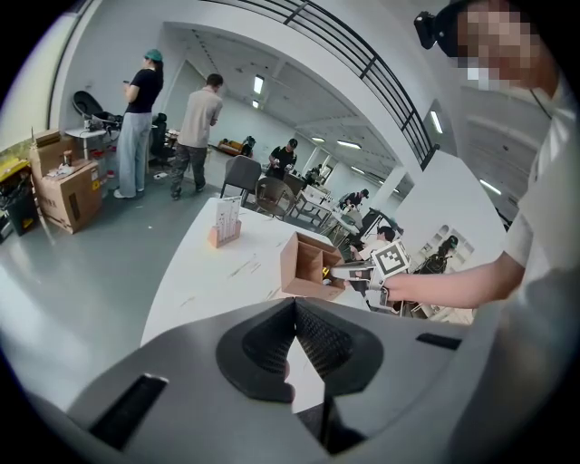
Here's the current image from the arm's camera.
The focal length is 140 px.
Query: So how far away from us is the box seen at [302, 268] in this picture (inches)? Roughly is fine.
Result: 19 in
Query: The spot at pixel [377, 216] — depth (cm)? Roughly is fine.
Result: 259 cm
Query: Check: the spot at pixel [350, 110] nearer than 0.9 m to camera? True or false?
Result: false
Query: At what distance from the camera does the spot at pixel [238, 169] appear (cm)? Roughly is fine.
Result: 146 cm
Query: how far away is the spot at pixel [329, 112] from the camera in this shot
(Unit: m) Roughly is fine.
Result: 2.91 m
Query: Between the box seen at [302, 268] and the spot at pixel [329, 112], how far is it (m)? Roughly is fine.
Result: 4.21 m
